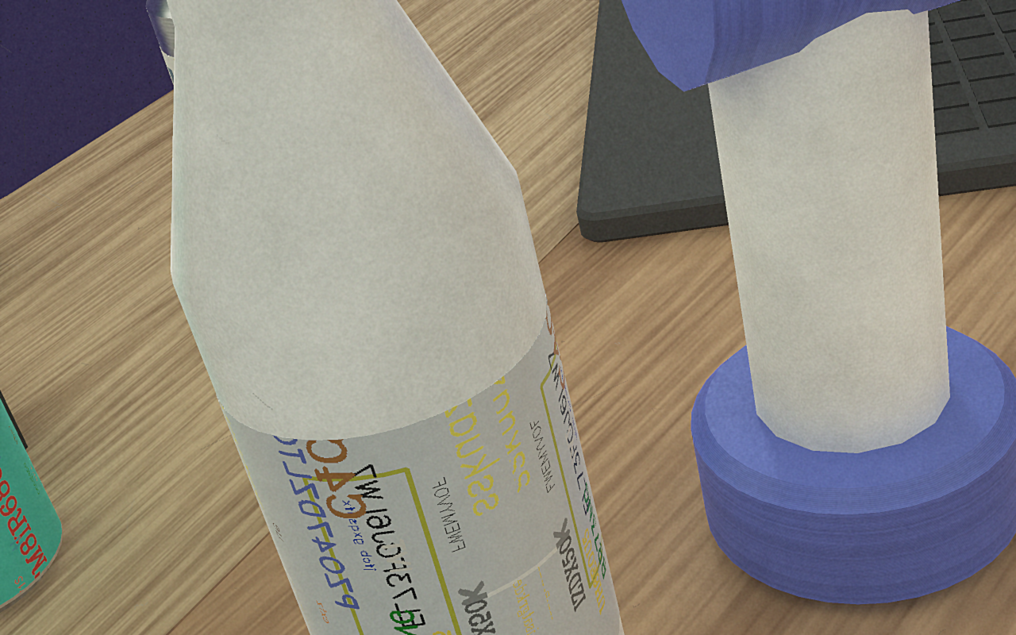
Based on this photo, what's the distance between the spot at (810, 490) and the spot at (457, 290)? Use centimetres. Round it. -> 13 centimeters
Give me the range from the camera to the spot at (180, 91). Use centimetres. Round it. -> 22 centimeters
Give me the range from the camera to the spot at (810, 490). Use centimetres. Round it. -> 31 centimeters
